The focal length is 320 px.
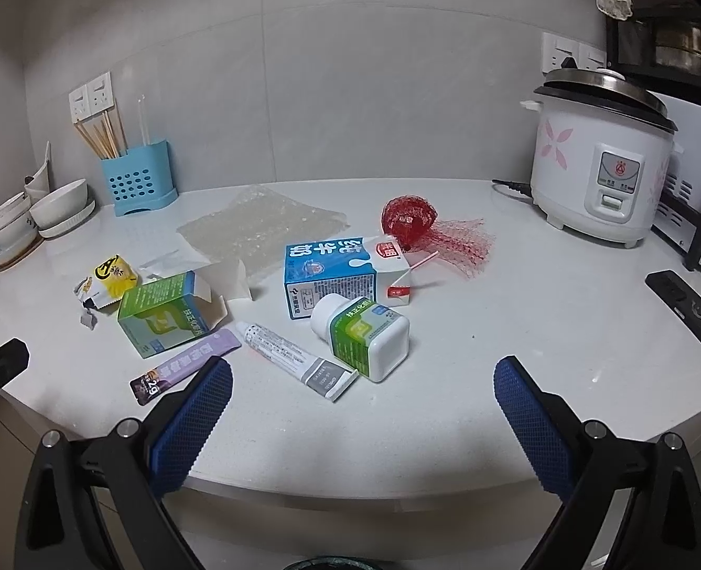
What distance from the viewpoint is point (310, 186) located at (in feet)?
1.883

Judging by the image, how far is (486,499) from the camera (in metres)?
0.154

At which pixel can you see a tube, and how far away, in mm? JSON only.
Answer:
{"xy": [299, 359], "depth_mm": 229}

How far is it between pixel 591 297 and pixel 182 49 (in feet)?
2.524

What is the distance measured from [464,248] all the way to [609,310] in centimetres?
17.7

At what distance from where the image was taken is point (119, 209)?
55.6cm

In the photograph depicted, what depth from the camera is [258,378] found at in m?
0.230

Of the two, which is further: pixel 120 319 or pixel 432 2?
pixel 432 2

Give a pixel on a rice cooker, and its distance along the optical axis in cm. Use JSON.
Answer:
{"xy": [600, 165], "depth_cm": 29.3}

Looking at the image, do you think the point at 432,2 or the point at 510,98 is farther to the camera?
the point at 510,98

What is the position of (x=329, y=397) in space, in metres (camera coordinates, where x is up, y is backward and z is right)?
(-0.075, -0.208, -0.015)

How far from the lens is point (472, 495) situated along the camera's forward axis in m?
0.152

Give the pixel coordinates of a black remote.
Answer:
[692,315]

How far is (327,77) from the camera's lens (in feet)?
1.578

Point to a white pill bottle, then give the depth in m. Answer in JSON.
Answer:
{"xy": [367, 331], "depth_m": 0.208}

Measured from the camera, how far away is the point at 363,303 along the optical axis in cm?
23.2

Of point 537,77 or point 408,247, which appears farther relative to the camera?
point 537,77

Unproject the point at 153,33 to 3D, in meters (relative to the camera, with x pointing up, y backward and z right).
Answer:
(0.495, -0.408, -0.408)

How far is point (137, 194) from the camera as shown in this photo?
1.776 feet

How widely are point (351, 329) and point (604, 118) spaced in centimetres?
38.6

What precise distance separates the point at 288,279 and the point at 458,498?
20.4 cm

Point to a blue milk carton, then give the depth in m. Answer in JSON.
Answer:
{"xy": [330, 270], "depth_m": 0.270}
